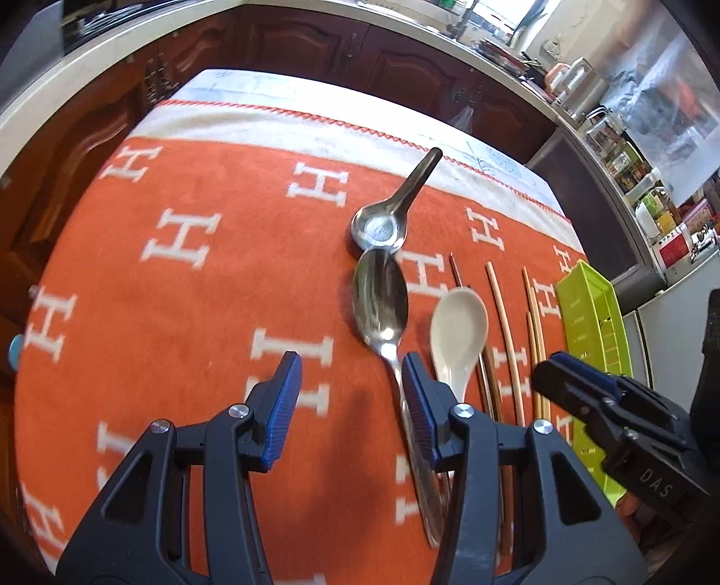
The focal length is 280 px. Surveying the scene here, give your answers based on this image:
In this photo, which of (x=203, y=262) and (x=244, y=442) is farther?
(x=203, y=262)

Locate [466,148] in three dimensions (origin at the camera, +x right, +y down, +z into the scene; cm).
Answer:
(17.0, -20.1, 35.1)

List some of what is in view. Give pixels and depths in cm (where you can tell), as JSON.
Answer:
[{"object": "metal soup spoon", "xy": [386, 216], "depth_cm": 21.0}, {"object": "white ceramic spoon", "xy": [459, 333], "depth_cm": 16.8}, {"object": "green tray", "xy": [594, 342]}, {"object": "cloth", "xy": [179, 315], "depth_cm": 13.5}, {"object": "steel tablespoon", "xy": [382, 311], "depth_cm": 16.0}]

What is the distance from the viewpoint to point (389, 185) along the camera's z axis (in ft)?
0.784

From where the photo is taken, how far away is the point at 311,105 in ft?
0.907

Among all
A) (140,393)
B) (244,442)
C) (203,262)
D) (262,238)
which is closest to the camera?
(244,442)

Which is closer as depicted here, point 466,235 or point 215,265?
point 215,265

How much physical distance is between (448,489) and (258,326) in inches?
6.22

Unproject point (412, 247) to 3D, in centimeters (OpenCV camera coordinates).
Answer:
(4.7, -2.9, 21.2)

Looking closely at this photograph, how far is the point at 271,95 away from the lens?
0.268m

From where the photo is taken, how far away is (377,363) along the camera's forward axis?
0.528 feet

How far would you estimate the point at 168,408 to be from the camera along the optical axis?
111 mm

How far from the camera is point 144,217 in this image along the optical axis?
5.94 inches

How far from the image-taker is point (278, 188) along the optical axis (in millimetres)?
198

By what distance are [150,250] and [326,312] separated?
123 millimetres

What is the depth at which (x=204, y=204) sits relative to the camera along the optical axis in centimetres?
17.1

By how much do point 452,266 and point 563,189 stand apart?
837 mm

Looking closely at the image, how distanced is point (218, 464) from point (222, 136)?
252mm
